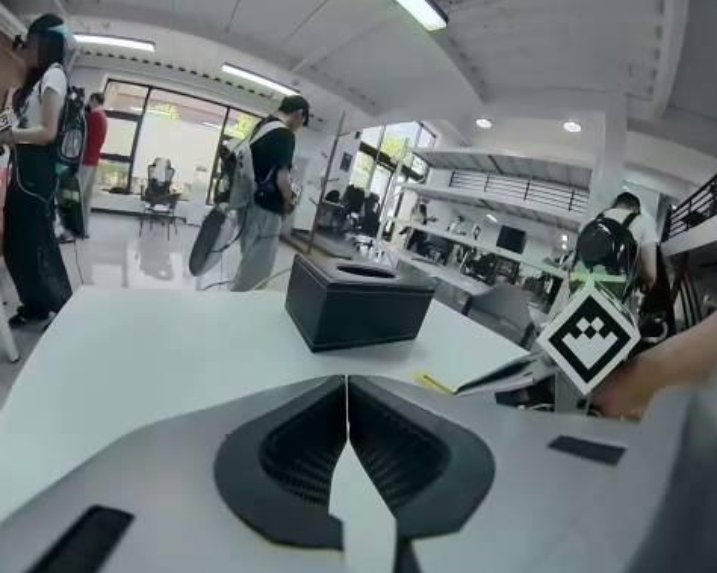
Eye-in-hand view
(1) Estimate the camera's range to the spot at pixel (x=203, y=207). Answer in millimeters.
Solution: 3524 millimeters
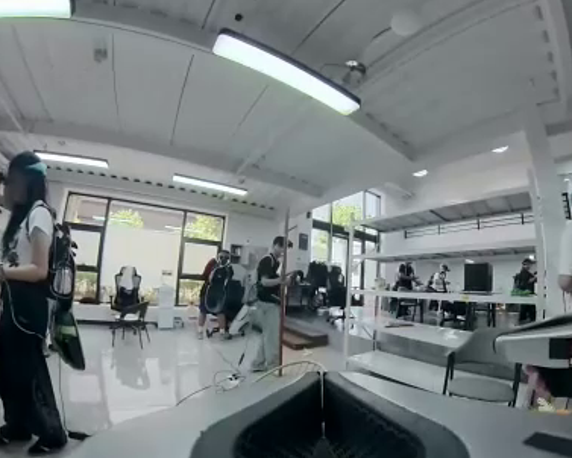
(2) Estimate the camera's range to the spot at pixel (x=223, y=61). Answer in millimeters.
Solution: 1784 millimeters
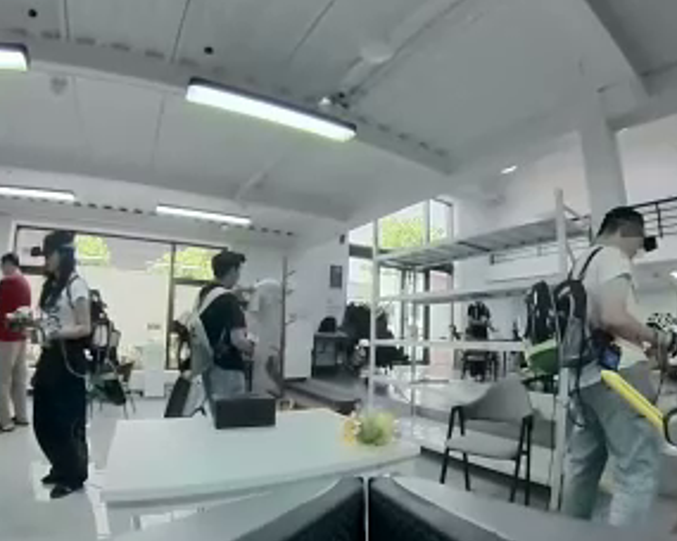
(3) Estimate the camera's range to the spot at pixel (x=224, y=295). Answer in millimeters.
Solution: 2145 millimeters
